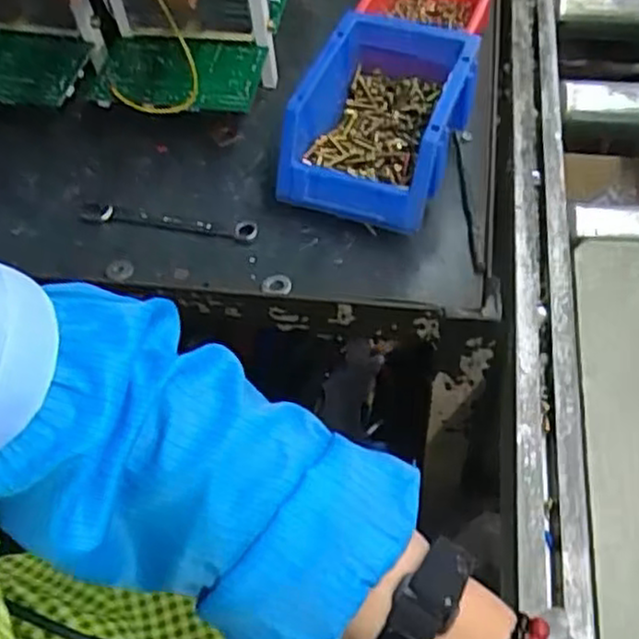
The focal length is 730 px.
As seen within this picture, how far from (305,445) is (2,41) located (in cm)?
47.5

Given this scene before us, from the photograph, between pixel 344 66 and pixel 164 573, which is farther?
pixel 344 66

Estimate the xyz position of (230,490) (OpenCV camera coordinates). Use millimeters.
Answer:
(-37, 71, 310)

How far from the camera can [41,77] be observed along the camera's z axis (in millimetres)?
584

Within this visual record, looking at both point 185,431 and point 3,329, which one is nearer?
point 3,329

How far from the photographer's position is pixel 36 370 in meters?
0.28

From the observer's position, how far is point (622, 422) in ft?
1.43

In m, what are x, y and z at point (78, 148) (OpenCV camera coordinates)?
(-0.183, -0.130, 0.584)

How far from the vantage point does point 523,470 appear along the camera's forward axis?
423 mm

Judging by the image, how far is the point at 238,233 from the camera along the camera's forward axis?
53.4cm

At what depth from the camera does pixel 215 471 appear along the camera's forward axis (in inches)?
12.23

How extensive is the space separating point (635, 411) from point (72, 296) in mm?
329

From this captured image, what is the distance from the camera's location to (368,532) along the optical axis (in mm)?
307

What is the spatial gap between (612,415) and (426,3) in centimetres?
41.3

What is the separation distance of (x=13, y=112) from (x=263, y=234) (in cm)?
22.8

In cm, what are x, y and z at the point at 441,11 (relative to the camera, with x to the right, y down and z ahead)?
(10.9, -27.5, 65.4)

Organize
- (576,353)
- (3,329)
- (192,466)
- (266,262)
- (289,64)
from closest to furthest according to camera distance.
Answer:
1. (3,329)
2. (192,466)
3. (576,353)
4. (266,262)
5. (289,64)

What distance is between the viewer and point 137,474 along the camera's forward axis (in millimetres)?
316

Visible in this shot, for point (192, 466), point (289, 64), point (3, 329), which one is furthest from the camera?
point (289, 64)

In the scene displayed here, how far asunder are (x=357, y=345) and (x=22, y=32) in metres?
0.46

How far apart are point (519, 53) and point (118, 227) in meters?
0.38

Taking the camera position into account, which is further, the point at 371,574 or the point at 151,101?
the point at 151,101

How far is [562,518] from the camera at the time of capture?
41.1cm
